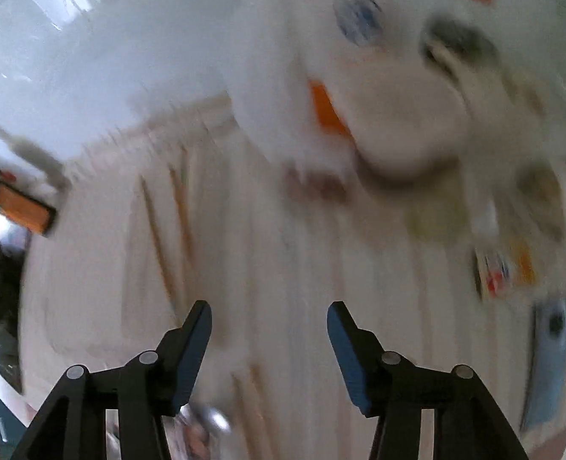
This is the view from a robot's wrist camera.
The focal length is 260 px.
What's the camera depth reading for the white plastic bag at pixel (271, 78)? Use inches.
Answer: 6.7 inches
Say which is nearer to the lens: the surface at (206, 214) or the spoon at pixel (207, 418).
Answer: the spoon at pixel (207, 418)
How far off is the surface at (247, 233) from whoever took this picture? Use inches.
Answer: 10.2 inches
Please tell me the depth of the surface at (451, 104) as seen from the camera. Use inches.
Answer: 3.6 inches
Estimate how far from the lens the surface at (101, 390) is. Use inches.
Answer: 2.1 inches
